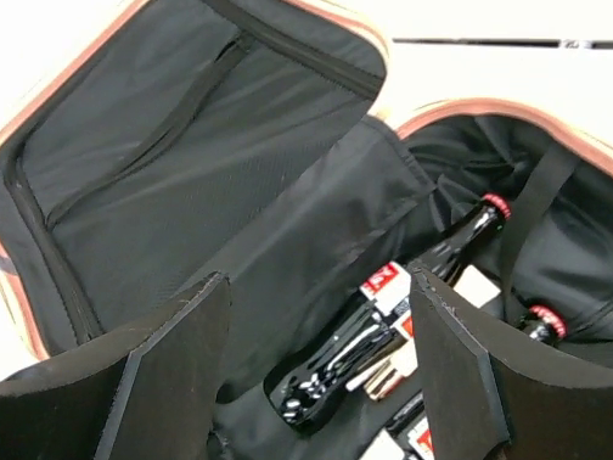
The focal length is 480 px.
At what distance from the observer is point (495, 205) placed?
381 millimetres

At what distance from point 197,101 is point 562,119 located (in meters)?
0.36

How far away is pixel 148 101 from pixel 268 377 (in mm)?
341

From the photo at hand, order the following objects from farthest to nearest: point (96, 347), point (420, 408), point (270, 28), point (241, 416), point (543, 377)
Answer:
point (270, 28) → point (241, 416) → point (420, 408) → point (96, 347) → point (543, 377)

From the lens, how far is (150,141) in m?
0.53

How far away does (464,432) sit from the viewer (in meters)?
0.09

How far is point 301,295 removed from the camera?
0.39 meters

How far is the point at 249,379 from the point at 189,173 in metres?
0.20

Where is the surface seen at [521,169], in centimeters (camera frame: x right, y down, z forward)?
(16.9, -4.7, 36.6)

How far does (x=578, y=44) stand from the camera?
0.48 meters

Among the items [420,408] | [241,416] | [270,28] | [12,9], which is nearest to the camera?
[420,408]

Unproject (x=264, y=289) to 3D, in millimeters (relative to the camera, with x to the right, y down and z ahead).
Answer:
(-32, 45, 372)

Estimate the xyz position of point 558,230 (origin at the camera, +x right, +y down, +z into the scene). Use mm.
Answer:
(191, 1, 352)

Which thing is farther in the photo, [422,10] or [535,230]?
[422,10]

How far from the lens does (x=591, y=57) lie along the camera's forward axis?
1.504 ft

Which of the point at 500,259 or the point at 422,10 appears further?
the point at 422,10

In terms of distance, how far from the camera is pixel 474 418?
0.255 ft

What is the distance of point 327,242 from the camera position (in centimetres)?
37.7

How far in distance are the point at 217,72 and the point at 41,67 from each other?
340 mm

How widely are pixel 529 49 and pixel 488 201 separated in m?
0.22

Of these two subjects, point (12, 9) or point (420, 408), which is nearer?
point (420, 408)

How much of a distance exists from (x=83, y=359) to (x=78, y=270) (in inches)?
16.22

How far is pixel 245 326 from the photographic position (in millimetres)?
380
